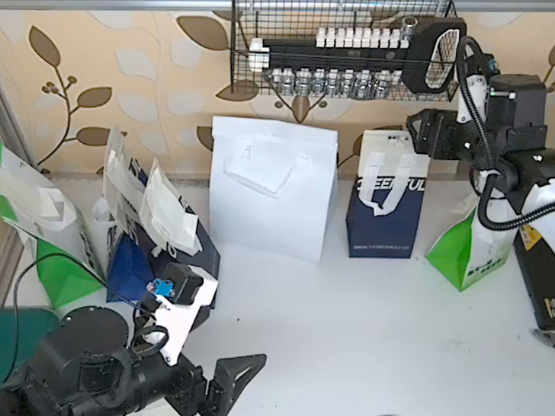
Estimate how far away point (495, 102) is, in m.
0.68
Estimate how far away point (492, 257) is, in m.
1.01
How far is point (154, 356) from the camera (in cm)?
54.0
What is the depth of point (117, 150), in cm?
94.2
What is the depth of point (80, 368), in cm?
44.5
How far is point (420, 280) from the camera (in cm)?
106.9
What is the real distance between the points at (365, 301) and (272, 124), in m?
0.38
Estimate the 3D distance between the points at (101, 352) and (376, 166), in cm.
65.1
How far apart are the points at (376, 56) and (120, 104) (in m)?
0.54
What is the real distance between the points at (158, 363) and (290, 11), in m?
0.65
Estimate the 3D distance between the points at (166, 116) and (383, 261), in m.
0.53
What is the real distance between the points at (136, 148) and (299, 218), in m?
0.41
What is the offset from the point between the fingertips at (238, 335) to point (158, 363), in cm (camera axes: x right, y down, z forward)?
-7.2, 1.0, -9.2
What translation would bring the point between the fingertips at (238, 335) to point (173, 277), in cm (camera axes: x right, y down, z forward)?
-5.5, -7.4, -11.0
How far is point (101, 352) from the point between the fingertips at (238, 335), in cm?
21.5
